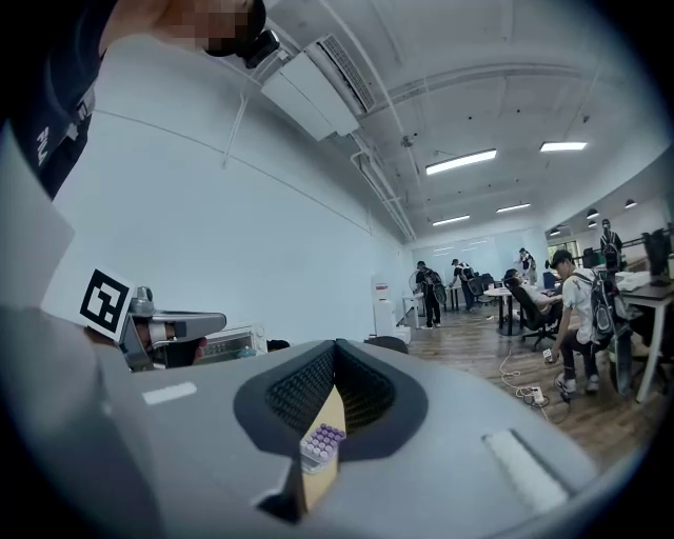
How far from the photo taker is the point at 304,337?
4.154ft

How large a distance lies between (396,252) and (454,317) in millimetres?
2489

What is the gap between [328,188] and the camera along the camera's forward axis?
1976mm

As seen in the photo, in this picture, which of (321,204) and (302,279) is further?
(321,204)

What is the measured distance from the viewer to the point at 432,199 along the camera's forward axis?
15.234ft

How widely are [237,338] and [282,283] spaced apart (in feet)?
1.988

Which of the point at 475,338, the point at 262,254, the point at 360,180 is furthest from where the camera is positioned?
the point at 360,180

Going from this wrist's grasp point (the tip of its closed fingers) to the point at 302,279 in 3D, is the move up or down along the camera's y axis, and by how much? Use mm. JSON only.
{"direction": "down", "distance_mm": 83}

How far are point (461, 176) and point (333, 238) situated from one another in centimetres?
421.8

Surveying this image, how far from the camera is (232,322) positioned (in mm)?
807

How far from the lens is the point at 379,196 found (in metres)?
2.818

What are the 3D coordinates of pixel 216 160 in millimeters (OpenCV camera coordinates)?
(-838, -708, 812)

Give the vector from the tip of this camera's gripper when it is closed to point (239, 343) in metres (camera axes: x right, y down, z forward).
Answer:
(-0.448, 0.313, 0.508)

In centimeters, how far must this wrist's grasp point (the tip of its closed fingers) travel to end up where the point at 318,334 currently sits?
145.0

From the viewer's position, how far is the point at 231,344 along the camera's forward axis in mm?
584

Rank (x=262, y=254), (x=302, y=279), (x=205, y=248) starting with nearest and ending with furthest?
(x=205, y=248)
(x=262, y=254)
(x=302, y=279)

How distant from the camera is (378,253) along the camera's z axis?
323.0cm

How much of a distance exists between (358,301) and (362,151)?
2.005 m

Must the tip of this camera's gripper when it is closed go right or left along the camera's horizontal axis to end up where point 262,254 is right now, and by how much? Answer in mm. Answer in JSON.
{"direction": "left", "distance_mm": 539}

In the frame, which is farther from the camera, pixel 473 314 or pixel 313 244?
pixel 473 314

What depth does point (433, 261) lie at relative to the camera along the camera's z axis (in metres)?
4.810

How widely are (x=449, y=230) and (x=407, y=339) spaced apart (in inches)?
162.78

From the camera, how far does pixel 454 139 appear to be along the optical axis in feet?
7.348

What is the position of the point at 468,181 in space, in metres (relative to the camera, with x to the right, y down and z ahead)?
(3.697, -2.362, 3.511)

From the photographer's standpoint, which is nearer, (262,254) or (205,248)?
(205,248)

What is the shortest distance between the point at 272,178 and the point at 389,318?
2.453 metres

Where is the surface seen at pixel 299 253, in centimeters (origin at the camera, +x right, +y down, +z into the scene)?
(-35.0, -9.6, 138.7)
